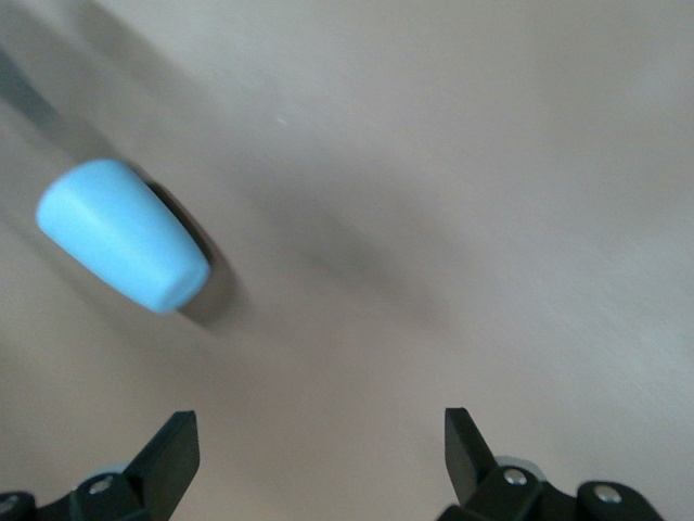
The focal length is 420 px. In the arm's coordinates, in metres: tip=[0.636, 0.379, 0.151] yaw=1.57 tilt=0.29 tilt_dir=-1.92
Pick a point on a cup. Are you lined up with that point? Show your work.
Cup: pixel (119, 233)
Where the gripper would land: (386, 341)
Offset right in the image ≈ -0.171 m
Offset up in the image ≈ 0.078 m
Image right, in the arm's axes = (cos(yaw), sin(yaw)) = (cos(1.57), sin(1.57)) = (0.001, 1.000)
Image up, in the arm's axes = (-sin(yaw), cos(yaw)) = (-1.000, 0.001)
Move = offset right · image right + offset up · image up = -0.171 · (0.001, 1.000) + 0.078 · (-1.000, 0.001) = (-0.078, -0.171) m
New position = tip + move = (0.636, 0.379) + (-0.078, -0.171) = (0.558, 0.208) m
Length of the move = √((-0.078)² + (-0.171)²) = 0.188 m
Lined up (within 0.02 m)? 0.188 ≥ 0.02, so no
